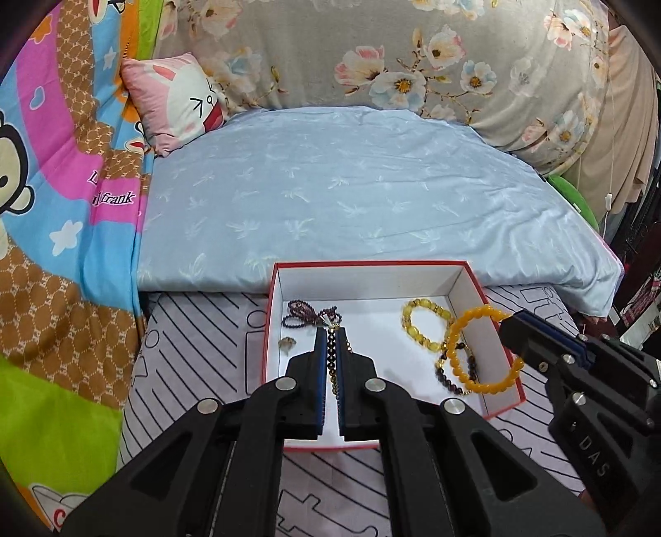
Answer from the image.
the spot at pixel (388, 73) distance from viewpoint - 719 millimetres.
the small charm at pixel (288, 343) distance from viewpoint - 261 millimetres.
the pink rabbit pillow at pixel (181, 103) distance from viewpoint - 530 millimetres.
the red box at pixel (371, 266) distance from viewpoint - 278 millimetres.
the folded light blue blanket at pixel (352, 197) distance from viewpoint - 420 millimetres.
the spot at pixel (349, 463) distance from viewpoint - 182 millimetres.
